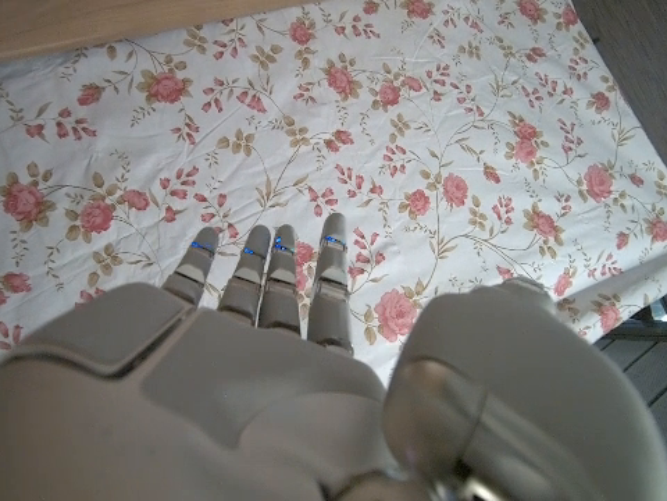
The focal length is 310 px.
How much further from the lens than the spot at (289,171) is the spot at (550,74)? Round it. 27 centimeters
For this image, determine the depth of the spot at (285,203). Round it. 57 centimeters
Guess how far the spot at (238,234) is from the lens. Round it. 53 centimeters
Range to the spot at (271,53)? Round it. 61 centimeters
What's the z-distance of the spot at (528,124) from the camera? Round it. 78 centimeters
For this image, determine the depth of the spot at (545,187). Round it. 75 centimeters
